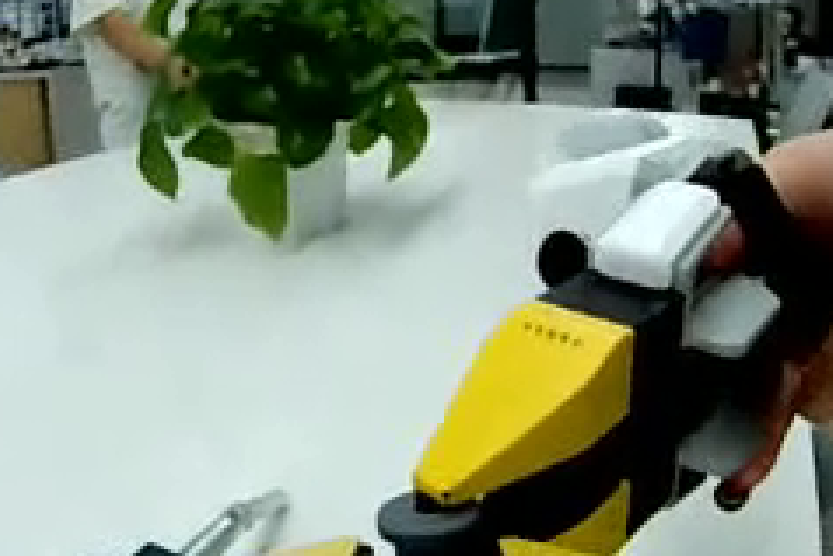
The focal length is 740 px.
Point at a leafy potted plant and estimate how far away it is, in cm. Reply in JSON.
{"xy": [306, 61], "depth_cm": 72.9}
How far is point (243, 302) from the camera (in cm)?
62.5
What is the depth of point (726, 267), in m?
0.170
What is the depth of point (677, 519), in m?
0.334
